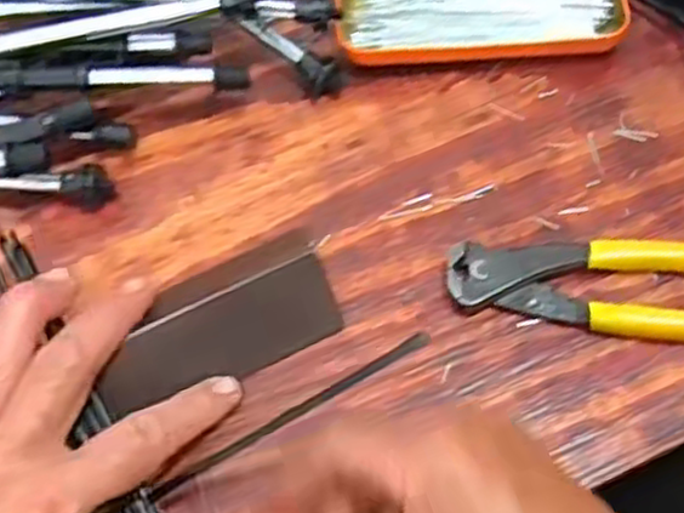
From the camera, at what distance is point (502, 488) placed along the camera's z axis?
9.92 inches

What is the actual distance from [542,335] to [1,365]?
214mm

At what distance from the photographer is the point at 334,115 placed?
16.71 inches

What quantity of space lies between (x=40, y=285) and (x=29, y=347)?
25mm

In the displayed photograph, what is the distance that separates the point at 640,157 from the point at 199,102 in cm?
22.1

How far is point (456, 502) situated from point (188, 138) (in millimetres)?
244

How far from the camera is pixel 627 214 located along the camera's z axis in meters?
0.38

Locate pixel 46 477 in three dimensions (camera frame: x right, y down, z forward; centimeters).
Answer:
(-10.0, 7.5, 29.5)

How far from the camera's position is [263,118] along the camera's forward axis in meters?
0.42

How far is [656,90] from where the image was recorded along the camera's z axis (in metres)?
0.42

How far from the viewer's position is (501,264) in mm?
363

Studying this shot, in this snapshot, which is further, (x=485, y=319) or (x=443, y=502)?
(x=485, y=319)

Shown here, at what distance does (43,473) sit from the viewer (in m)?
0.30

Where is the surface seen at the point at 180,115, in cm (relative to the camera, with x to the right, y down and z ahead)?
(-8.2, -7.1, 43.4)

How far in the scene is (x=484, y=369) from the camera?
35.4 cm

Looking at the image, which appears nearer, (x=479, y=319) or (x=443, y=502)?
(x=443, y=502)

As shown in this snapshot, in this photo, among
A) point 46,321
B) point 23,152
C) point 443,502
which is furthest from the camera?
point 23,152

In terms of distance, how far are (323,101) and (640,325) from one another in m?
0.19

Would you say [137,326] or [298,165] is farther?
[298,165]

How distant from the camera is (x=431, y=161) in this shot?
1.327ft

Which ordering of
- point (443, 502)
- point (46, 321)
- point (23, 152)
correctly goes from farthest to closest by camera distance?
point (23, 152), point (46, 321), point (443, 502)

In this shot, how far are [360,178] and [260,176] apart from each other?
48mm

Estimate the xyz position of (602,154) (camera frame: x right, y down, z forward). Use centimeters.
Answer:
(12.4, -4.9, 39.9)
